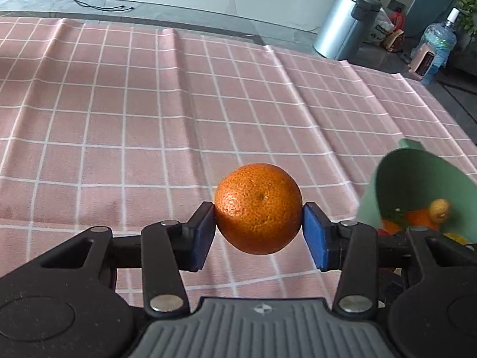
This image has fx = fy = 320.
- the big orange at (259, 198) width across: 38 millimeters
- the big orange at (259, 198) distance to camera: 135 millimeters
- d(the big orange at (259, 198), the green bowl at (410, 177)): 243 millimeters
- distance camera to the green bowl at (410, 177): 316 millimeters
